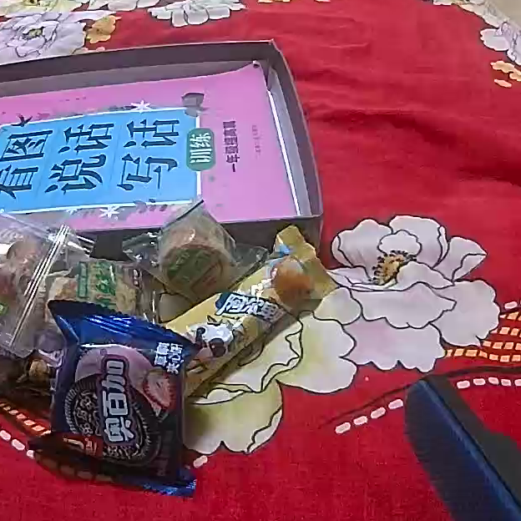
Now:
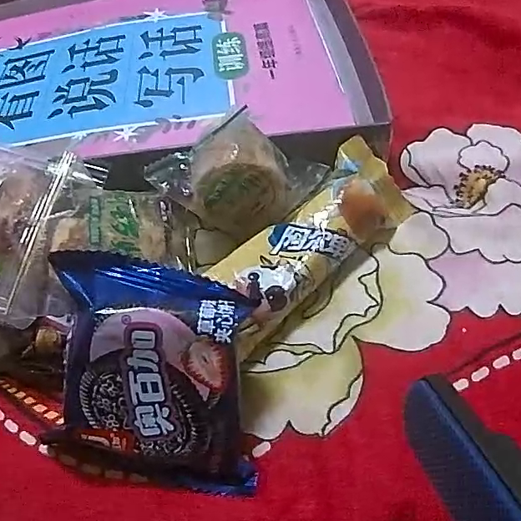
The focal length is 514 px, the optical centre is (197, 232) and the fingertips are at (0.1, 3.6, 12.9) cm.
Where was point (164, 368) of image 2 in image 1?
[129, 389]
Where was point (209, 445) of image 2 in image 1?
[159, 451]
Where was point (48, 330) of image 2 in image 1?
[40, 362]
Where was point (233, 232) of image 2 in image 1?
[188, 297]
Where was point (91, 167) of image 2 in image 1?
[82, 239]
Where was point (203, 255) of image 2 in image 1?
[164, 313]
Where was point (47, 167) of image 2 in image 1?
[47, 236]
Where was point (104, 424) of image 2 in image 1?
[81, 430]
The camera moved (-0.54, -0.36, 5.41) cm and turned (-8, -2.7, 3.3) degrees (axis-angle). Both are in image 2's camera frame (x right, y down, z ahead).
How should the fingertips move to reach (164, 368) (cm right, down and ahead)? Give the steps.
Match in image 1: (129, 389)
Lens distortion: too large to triangulate
Depth ≈ 13.8 cm
Right of the camera = (x − centre x) × depth / focal length = (164 − 197) × 13.8 / 514 = -0.9 cm
Down from the camera = (y − centre y) × depth / focal length = (368 − 232) × 13.8 / 514 = 3.7 cm
From the fingertips = (right, down, depth) − fingertips = (-0.9, 3.7, 13.8) − (0.1, 3.6, 12.9) = (-1.0, 0.1, 0.9) cm
If I closed now, would that point be between the fingertips? maybe
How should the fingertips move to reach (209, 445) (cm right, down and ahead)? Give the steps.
Match in image 1: (159, 451)
Lens distortion: too large to triangulate
Depth ≈ 14.0 cm
Right of the camera ≈ 0.3 cm
Down from the camera ≈ 6.2 cm
From the fingertips = (right, down, depth) − fingertips = (0.3, 6.2, 14.0) − (0.1, 3.6, 12.9) = (0.2, 2.6, 1.1) cm
If I closed now, would that point be between the fingertips? no
